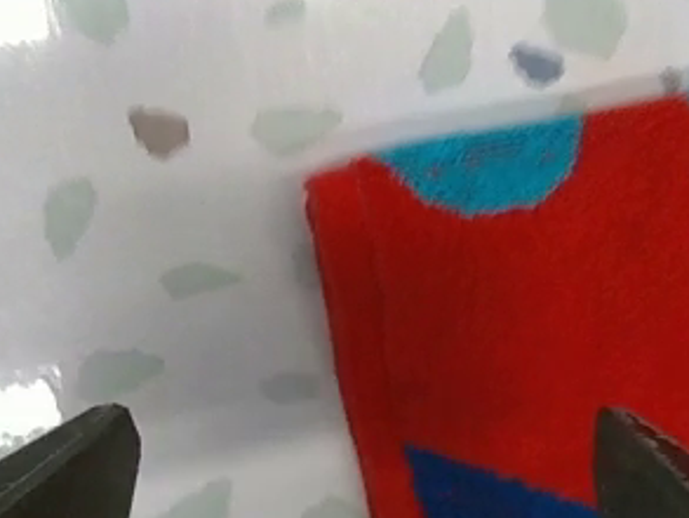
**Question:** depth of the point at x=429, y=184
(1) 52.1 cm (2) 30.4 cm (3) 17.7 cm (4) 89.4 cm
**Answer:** 3

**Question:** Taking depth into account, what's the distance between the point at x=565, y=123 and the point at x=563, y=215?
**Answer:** 1.8 cm

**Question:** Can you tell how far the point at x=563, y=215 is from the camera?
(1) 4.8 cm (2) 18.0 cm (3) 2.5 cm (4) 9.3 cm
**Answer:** 2

